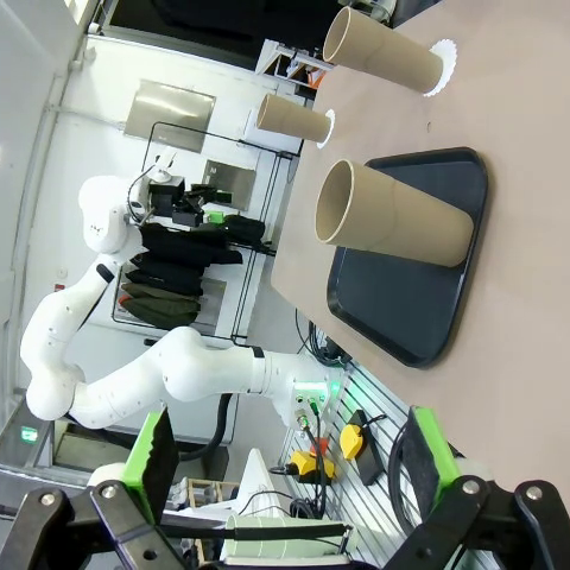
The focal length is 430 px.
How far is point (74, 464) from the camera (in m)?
4.526
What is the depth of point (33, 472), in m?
3.374
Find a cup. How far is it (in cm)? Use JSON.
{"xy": [367, 210], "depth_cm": 38.1}
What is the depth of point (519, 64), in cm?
37.9
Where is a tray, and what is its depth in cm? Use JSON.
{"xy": [399, 302], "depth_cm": 55.3}
